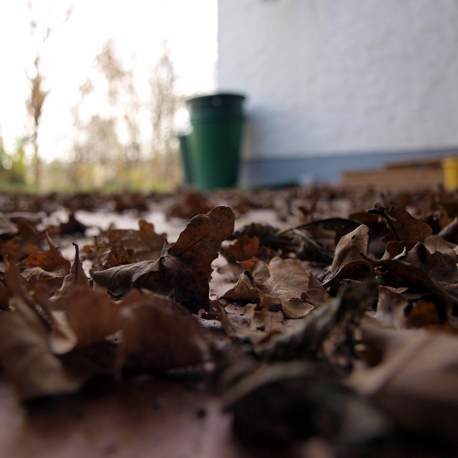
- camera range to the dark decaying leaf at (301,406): 0.219 meters
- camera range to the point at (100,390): 0.230 meters
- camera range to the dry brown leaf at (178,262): 0.259 meters
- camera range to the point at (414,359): 0.222 meters
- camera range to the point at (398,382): 0.220 meters
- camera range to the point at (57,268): 0.278 meters
